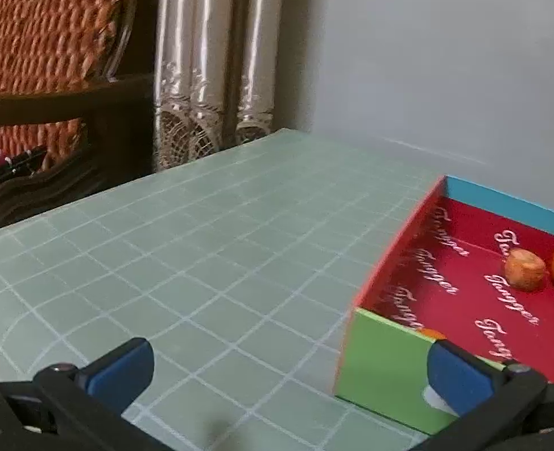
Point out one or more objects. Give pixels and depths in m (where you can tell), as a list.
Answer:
- box (503, 300): 0.286 m
- brownish fruit (525, 269): 0.295 m
- wooden sofa (19, 84)

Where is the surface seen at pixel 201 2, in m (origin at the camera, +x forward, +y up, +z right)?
(0.568, 0.334, -0.116)

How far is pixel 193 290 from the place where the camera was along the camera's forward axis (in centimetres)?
27.4

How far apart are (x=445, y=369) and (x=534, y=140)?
0.511 m

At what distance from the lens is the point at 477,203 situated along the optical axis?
13.81 inches

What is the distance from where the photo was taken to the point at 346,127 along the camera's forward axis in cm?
66.5

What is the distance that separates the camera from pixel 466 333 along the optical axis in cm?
25.0

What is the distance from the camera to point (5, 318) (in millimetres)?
222

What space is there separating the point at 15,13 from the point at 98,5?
50.2 centimetres

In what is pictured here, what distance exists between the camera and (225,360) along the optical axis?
0.720 ft

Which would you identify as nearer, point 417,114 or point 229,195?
point 229,195

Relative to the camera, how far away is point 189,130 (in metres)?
0.650

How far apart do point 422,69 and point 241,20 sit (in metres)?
0.282

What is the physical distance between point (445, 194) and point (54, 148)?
0.716 m

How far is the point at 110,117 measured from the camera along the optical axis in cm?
68.2

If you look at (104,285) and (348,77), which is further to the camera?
(348,77)

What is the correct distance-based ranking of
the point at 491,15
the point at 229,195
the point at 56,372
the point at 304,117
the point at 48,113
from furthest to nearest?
1. the point at 304,117
2. the point at 48,113
3. the point at 491,15
4. the point at 229,195
5. the point at 56,372

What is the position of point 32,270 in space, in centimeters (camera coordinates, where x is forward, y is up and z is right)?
(26.8, -3.0, -17.7)
